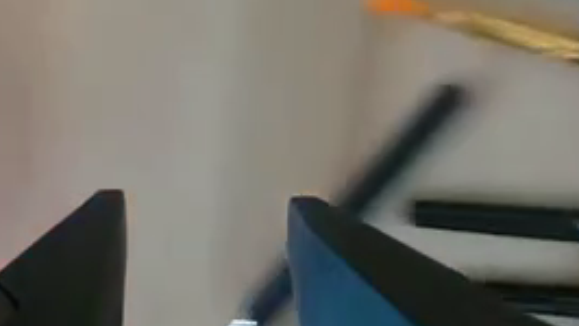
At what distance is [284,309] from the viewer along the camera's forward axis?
0.20 metres

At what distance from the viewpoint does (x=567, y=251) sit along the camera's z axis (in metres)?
0.18

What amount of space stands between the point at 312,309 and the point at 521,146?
94 mm

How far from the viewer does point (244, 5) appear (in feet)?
0.57

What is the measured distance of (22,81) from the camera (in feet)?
0.62

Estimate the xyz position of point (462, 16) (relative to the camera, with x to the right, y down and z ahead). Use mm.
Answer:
(37, -33, 166)

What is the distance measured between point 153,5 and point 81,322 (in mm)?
121

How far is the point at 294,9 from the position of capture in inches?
6.77

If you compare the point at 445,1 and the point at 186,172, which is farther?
the point at 186,172

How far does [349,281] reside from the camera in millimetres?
86

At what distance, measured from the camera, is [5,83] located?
191 millimetres

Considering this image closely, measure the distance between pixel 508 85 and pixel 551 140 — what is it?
0.052ft

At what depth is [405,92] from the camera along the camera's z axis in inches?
6.90

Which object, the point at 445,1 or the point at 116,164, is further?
the point at 116,164

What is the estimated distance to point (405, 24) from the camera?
16.9 centimetres

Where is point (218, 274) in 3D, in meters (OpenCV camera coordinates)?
(-0.021, 0.031, 0.202)

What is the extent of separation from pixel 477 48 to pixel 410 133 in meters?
0.03

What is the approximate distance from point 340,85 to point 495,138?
3.7cm

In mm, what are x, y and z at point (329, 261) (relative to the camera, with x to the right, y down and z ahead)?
(4, 12, 92)

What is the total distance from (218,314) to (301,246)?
4.37 inches
